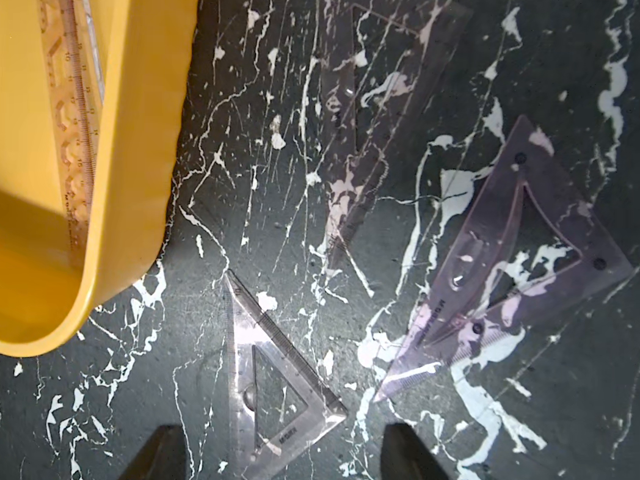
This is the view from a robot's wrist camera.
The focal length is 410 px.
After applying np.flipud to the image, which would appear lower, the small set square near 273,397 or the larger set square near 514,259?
the larger set square
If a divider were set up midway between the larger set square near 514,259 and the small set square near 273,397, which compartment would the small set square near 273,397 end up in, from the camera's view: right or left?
left
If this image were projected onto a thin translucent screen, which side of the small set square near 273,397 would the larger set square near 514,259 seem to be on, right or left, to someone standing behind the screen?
left
